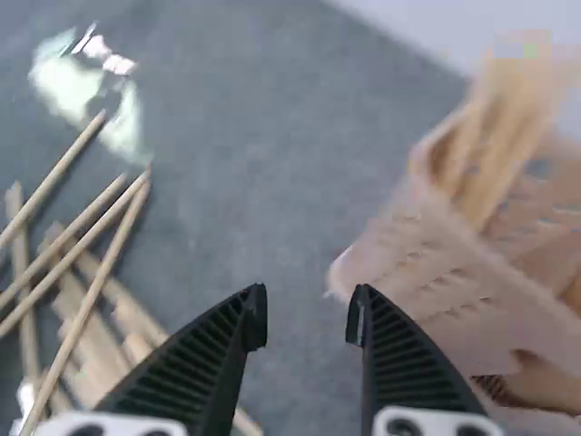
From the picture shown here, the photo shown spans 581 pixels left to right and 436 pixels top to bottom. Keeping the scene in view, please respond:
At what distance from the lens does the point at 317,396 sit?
26.4 cm

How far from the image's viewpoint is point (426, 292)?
0.659 ft

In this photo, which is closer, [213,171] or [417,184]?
[417,184]

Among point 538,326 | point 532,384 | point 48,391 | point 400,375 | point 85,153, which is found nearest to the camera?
point 400,375

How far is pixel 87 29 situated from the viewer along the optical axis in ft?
1.127

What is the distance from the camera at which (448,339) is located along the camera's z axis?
218 mm

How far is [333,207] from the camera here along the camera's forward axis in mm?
317

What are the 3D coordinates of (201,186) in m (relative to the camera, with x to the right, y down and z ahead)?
(-0.074, -0.024, 0.305)

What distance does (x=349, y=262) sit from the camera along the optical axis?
25.9 centimetres

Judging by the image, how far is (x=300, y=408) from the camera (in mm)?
260

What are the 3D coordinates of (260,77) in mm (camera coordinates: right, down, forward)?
(-34, -122, 355)

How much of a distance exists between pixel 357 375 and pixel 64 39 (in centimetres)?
34.7

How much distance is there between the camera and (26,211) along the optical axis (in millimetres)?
275

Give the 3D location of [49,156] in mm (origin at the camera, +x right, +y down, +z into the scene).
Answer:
(-179, -44, 294)

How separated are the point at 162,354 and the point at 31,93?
30.6 centimetres

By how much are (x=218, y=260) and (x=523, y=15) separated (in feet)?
1.029

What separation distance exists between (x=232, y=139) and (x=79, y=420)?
273mm

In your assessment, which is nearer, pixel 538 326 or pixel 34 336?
pixel 538 326

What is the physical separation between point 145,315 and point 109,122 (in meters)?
0.151

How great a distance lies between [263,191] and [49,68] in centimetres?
19.5

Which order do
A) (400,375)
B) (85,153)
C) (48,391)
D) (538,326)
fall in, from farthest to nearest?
(85,153)
(48,391)
(538,326)
(400,375)

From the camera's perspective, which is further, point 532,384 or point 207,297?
point 207,297

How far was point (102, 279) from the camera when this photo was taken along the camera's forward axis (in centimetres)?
26.5
